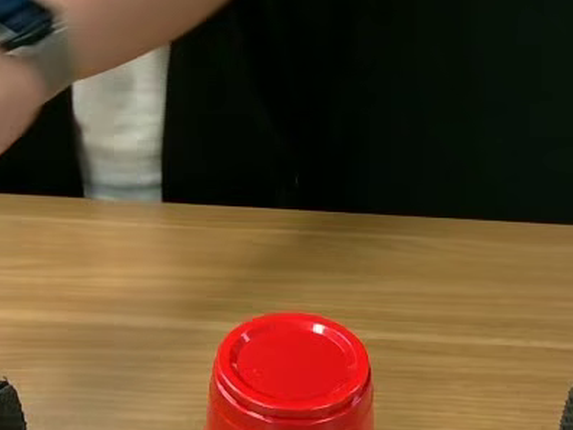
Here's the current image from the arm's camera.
Operator: Say the depth of pixel (x=207, y=289). Round it.
Robot: 0.48 meters
Operator: Say the depth of pixel (x=531, y=230). Round it.
Robot: 0.62 meters
Operator: depth check: pixel (x=103, y=58) vs pixel (x=518, y=347), which is farther
Robot: pixel (x=518, y=347)
Operator: Taking depth into account, what's the distance between pixel (x=207, y=289) and pixel (x=518, y=347)? Round it.
Robot: 0.25 meters
Operator: what is distance of pixel (x=186, y=423) to the camera
Round it.
Robot: 0.34 meters
Operator: Is pixel (x=110, y=423) nearer than 0.51 meters to the camera or not?
Robot: yep
